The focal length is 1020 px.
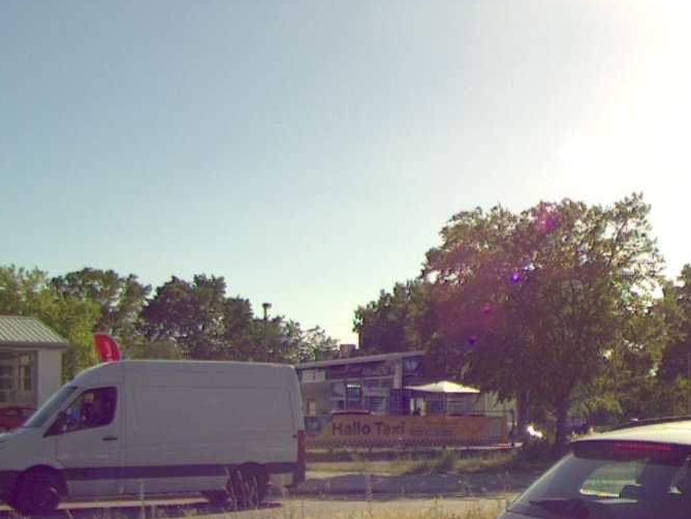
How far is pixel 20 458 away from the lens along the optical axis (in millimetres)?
17269

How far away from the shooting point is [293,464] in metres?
19.4

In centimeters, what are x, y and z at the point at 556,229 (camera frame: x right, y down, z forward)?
(674, -95, 3228)

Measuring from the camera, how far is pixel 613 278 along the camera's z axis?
109 feet

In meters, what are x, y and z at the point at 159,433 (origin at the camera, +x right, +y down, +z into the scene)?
(-3.25, 2.95, 17.98)

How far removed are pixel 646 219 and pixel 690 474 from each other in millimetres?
31338

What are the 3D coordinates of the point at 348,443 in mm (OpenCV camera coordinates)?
(140, 5966, 34282)

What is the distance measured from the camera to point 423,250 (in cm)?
3225

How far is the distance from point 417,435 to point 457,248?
7397 millimetres

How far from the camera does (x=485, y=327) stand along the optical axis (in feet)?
105

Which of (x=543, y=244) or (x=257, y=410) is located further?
(x=543, y=244)

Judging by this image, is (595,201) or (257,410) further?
(595,201)

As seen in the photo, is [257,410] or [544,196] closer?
[257,410]

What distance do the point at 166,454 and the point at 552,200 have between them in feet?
60.8

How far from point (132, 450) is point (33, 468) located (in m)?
1.63

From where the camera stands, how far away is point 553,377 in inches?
1216

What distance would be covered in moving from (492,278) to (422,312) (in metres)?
2.40

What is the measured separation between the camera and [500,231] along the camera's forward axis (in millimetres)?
32590

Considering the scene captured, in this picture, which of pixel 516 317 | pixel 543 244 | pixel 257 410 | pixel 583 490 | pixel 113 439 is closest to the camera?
pixel 583 490

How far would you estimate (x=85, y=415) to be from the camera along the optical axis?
691 inches

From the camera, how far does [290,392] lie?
19.3 m

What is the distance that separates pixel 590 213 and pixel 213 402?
17.6 meters

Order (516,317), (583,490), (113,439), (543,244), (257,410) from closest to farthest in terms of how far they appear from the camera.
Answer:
1. (583,490)
2. (113,439)
3. (257,410)
4. (516,317)
5. (543,244)
